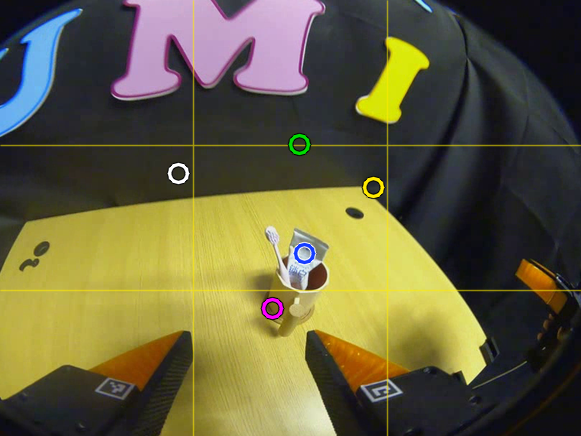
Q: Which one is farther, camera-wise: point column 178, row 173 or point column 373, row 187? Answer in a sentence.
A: Between point column 178, row 173 and point column 373, row 187, the object deeper in the scene is point column 373, row 187.
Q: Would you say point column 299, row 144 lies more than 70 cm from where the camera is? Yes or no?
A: No.
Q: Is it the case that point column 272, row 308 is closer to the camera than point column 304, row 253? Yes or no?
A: No.
